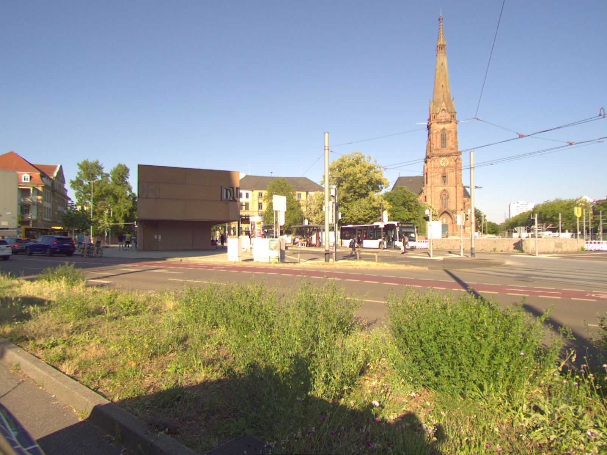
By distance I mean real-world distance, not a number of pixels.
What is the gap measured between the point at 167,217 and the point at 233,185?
6.80 m

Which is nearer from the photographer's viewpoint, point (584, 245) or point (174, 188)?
point (174, 188)

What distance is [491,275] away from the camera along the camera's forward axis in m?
15.5

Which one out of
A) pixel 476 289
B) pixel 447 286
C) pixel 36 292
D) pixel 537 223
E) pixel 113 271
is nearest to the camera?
pixel 36 292

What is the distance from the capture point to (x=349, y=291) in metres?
10.5

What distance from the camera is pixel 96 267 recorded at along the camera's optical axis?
19471 millimetres

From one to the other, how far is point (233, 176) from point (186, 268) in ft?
63.5

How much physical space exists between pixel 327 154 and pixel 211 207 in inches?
686

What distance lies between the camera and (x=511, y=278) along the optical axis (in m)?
14.2

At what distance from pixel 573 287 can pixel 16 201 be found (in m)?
16.6

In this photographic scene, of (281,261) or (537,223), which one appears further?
(537,223)

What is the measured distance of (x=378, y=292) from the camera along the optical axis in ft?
33.7

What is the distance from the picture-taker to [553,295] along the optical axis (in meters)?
9.69

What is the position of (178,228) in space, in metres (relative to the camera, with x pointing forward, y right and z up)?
(37.58, -12.52, -0.04)

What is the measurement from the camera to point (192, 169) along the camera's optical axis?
3490cm

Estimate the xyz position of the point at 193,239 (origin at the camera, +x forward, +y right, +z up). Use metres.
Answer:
(38.58, -11.29, -1.14)

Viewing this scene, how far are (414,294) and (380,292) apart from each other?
89cm

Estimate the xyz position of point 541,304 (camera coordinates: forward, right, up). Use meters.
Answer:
(8.56, 5.35, -1.67)

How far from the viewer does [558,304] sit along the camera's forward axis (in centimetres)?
838

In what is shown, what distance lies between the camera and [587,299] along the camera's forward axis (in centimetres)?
895

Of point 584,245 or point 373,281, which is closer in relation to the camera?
point 373,281

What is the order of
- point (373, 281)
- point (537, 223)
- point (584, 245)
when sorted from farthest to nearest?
point (584, 245), point (537, 223), point (373, 281)

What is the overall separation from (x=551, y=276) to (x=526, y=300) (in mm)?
7363
